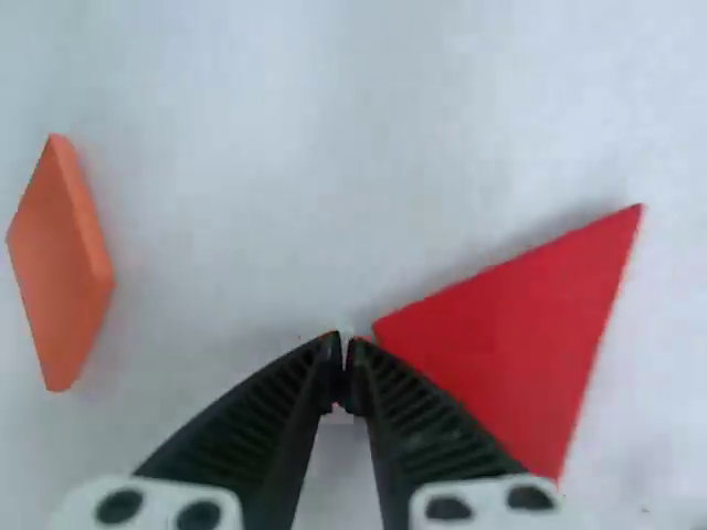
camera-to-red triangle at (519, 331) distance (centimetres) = 12.9
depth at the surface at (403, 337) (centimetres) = 13.6
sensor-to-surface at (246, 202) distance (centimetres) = 14.9
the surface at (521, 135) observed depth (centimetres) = 13.5
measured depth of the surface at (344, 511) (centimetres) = 14.3
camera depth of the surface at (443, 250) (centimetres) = 13.9
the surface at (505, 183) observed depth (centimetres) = 13.6
